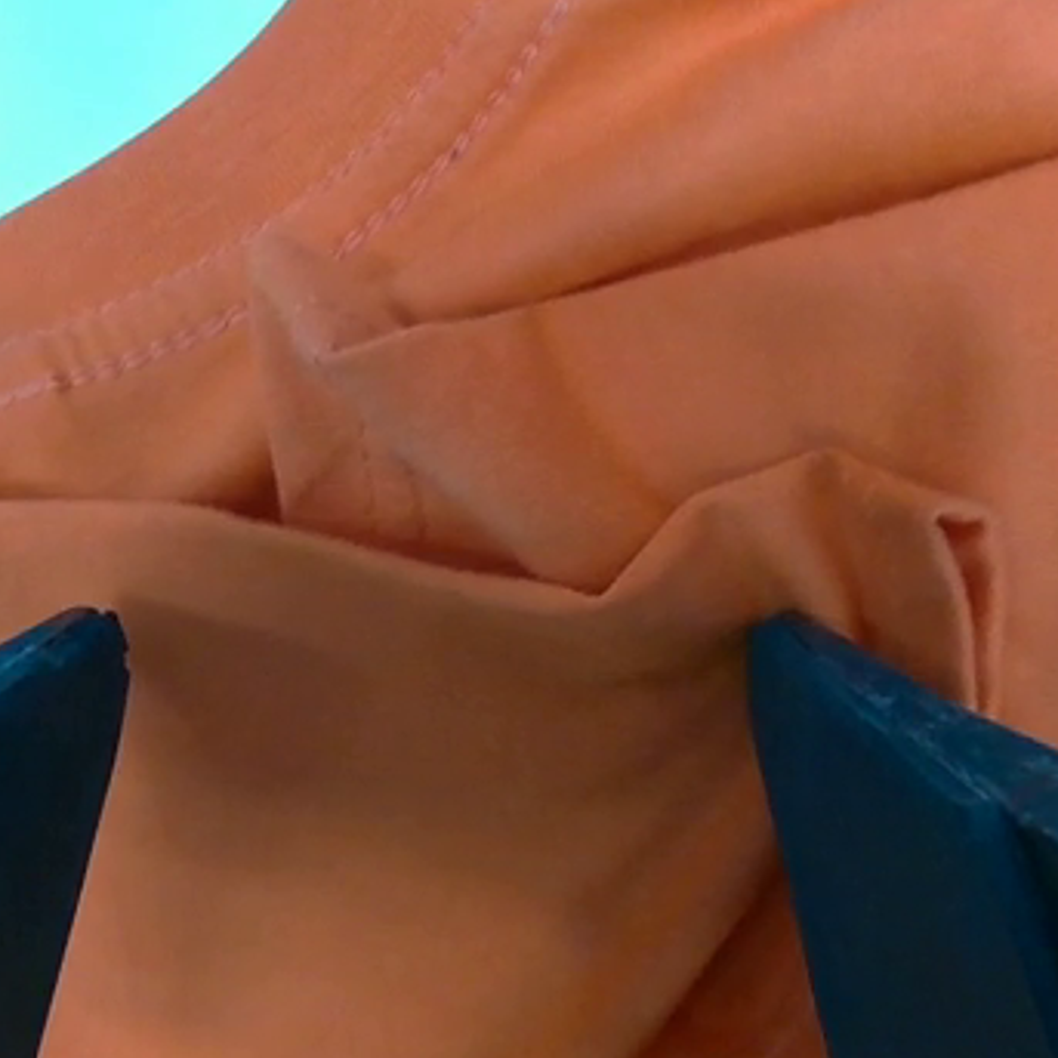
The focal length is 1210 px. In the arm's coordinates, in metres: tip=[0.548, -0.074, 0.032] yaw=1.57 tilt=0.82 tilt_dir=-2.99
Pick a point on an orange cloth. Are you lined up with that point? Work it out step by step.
Orange cloth: pixel (933, 260)
Going straight down, the gripper lands at: (430, 626)
Gap right in the image ≈ 0.057 m
Gap up in the image ≈ 0.042 m
Image right, in the arm's axes = (cos(yaw), sin(yaw)) = (cos(1.57), sin(1.57)) = (0.001, 1.000)
Image up, in the arm's axes = (-sin(yaw), cos(yaw)) = (-1.000, 0.001)
Move = gap right × image right + gap up × image up = 0.057 × (0.001, 1.000) + 0.042 × (-1.000, 0.001) = (-0.042, 0.057) m
Target = tip + move = (0.548, -0.074) + (-0.042, 0.057) = (0.506, -0.017) m
Distance to move = √((-0.042)² + 0.057²) = 0.071 m
Lined up (within 0.02 m)? 0.071 ≥ 0.02, so no
